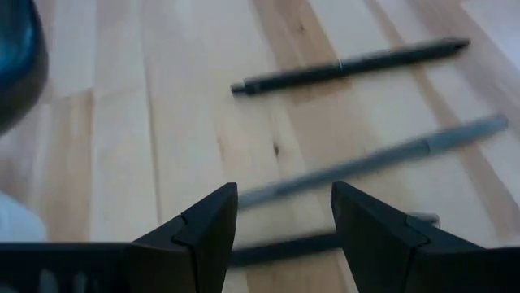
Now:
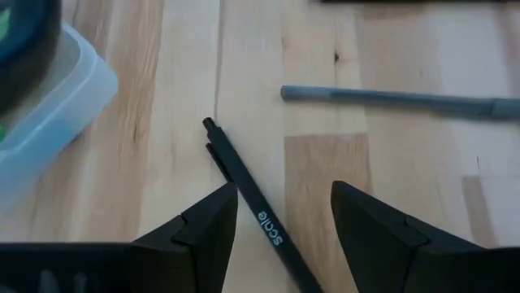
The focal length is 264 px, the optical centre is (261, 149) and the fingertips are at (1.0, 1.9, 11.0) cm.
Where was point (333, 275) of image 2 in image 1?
out of view
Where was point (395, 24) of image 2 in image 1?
[325, 103]
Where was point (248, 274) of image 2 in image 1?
out of view
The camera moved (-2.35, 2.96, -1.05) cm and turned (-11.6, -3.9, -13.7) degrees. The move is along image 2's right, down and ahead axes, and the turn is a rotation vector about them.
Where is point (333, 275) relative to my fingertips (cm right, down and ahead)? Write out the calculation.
Match in image 1: out of view, so can't triangulate
Estimated depth ~ 13.2 cm
Right of the camera = (x - centre x) * depth / focal length = (333 - 261) * 13.2 / 264 = 3.6 cm
Down from the camera = (y - centre y) * depth / focal length = (275 - 149) * 13.2 / 264 = 6.3 cm
Offset = (right, down, depth) - fingertips = (3.6, 6.3, 13.2) - (1.0, 1.9, 11.0) = (2.6, 4.4, 2.2) cm
Between the fingers? no
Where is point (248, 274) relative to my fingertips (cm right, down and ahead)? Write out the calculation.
Match in image 1: out of view, so can't triangulate
Estimated depth ~ 13.9 cm
Right of the camera = (x - centre x) * depth / focal length = (248 - 261) * 13.9 / 264 = -0.7 cm
Down from the camera = (y - centre y) * depth / focal length = (274 - 149) * 13.9 / 264 = 6.6 cm
Offset = (right, down, depth) - fingertips = (-0.7, 6.6, 13.9) - (1.0, 1.9, 11.0) = (-1.7, 4.7, 2.9) cm
Between the fingers? no
